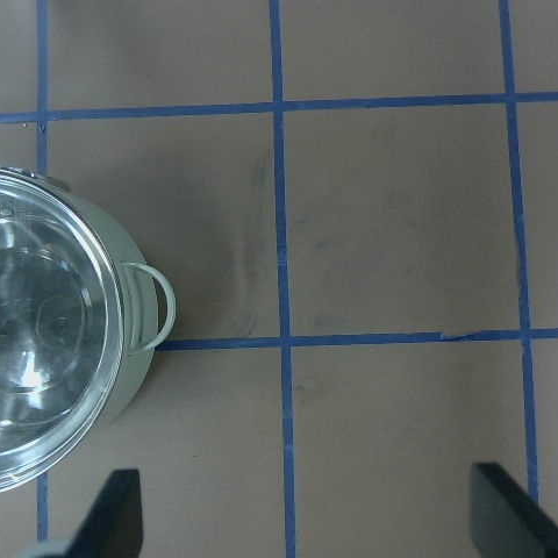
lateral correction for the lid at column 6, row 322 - 23.2 cm to the left
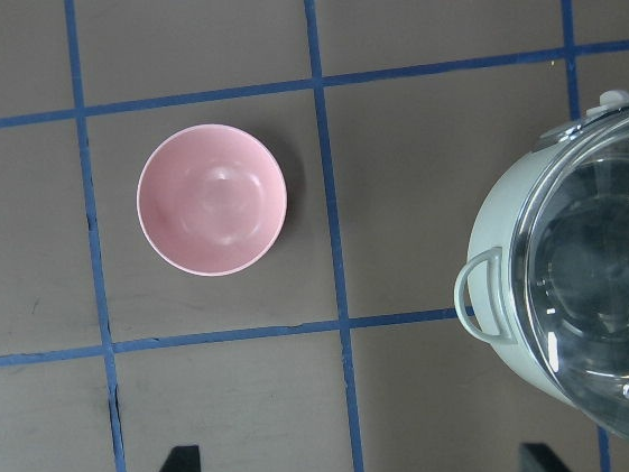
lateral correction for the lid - 22.6 cm to the right
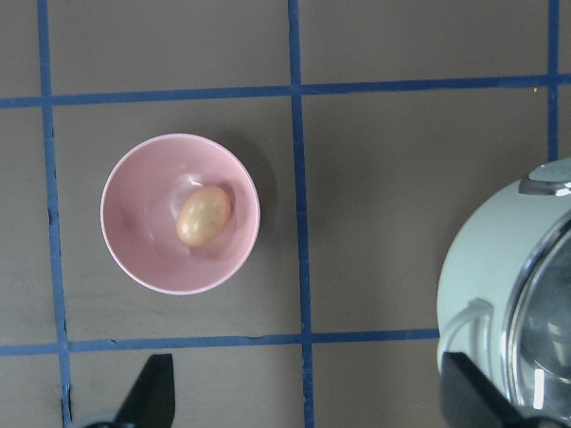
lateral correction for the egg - 7.2 cm to the left
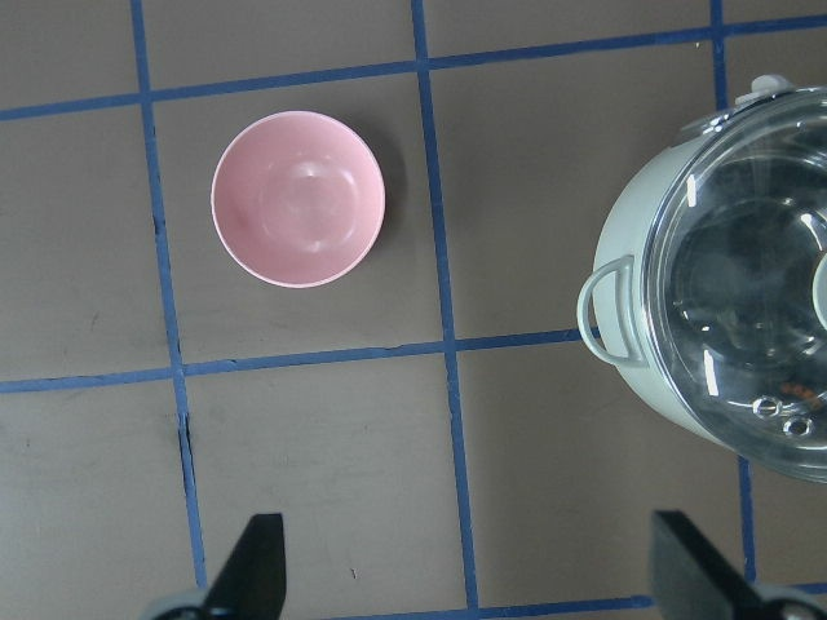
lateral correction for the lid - 22.6 cm to the right
